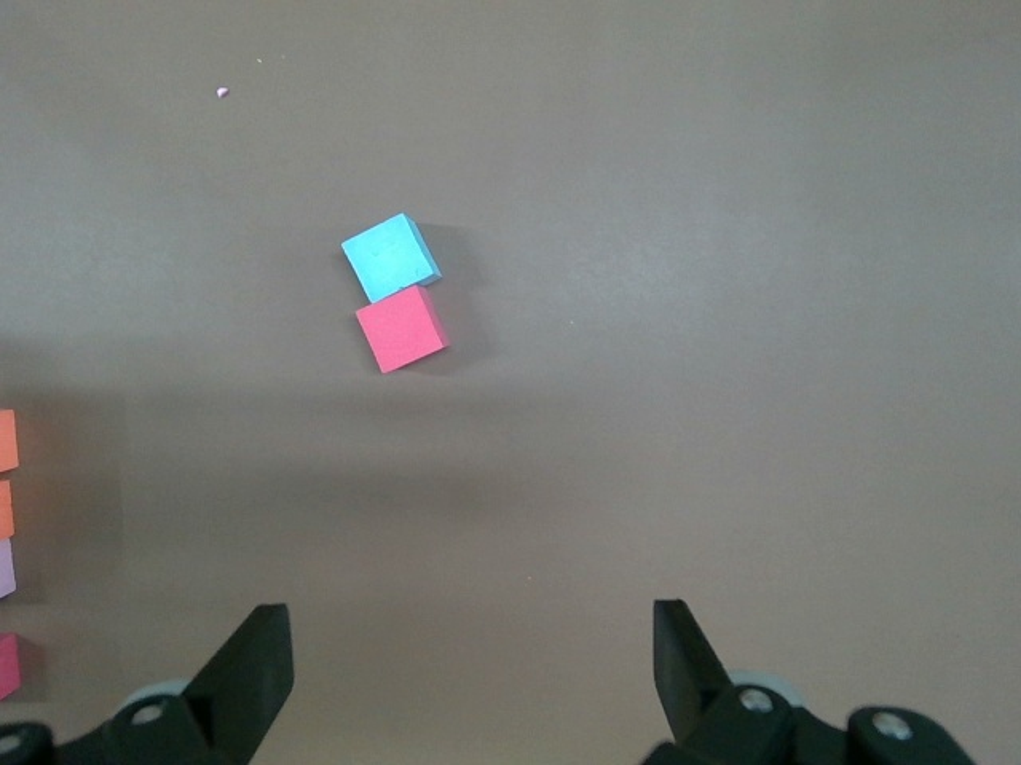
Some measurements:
Which side edge of the image is the light blue cube @ <391, 258> not nearer to than the orange block @ <8, 439>, right or left?
Left
After rotating the image 360 degrees, does the orange block @ <8, 439> appear to the left of the red-pink cube @ <402, 327>?
Yes
